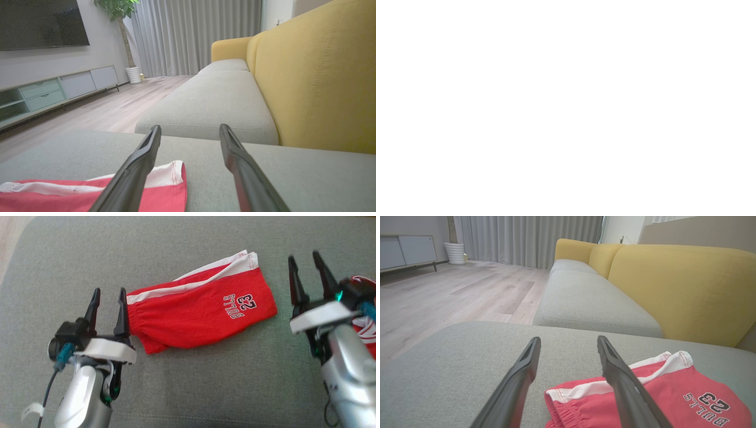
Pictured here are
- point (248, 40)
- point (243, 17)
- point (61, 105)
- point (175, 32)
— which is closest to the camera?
point (61, 105)

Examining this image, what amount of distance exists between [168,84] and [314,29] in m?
2.698

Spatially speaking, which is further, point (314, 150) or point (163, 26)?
point (163, 26)

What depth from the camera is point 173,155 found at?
1.032ft

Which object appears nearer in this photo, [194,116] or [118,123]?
[194,116]

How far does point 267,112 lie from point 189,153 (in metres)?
0.389

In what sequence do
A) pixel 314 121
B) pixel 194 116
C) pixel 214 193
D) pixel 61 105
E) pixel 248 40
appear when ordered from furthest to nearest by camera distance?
pixel 248 40 > pixel 61 105 > pixel 194 116 > pixel 314 121 > pixel 214 193

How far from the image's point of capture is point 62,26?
206.4cm

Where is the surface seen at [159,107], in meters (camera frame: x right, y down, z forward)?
(-0.130, -0.048, 0.668)

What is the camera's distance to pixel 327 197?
190 mm

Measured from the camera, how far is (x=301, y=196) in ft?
0.645

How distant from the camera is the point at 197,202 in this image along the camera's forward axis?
0.673 ft

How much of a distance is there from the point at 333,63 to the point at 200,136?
386 mm

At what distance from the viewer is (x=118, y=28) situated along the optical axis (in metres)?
3.187

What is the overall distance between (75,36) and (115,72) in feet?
2.542

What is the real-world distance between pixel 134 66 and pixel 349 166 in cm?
380.1

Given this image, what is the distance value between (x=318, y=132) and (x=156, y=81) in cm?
329.6

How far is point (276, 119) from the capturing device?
1.770ft

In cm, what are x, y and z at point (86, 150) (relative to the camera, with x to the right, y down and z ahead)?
(-26.7, 8.6, 37.4)

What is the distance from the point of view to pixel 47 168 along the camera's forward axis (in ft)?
1.061

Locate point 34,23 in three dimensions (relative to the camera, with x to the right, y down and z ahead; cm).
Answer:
(-199.4, -121.9, 173.3)

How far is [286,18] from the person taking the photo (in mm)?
1422
